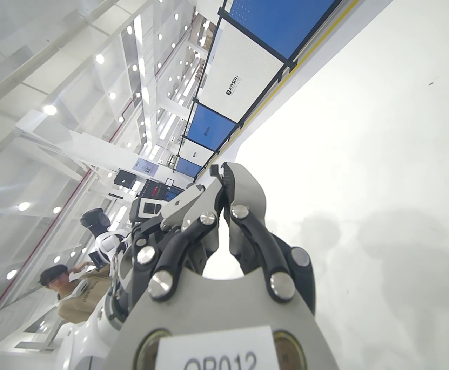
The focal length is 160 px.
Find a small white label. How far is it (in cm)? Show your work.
Location: (248, 348)
Opposite edges: (158, 347), (274, 347)
Span in pixels = 274 − 158 = 116 px
Real span ≈ 3.3 cm
Distance = focal length × real span / span in pixels = 160 × 3.3 / 116 = 4.6 cm
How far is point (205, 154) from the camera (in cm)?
360.2
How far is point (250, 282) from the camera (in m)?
0.06
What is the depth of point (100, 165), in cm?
318.4
